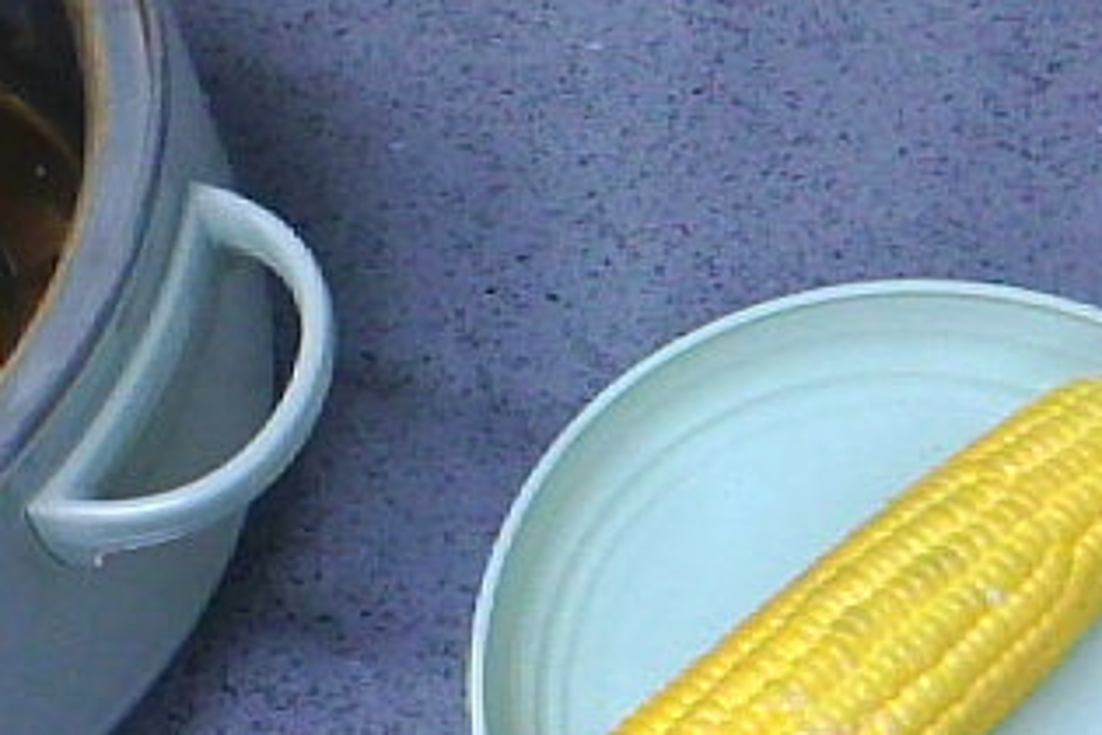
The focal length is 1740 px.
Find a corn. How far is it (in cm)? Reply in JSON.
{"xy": [914, 635], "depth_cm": 34.0}
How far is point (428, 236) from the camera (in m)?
0.46
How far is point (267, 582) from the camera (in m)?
0.42
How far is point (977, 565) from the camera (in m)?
0.34
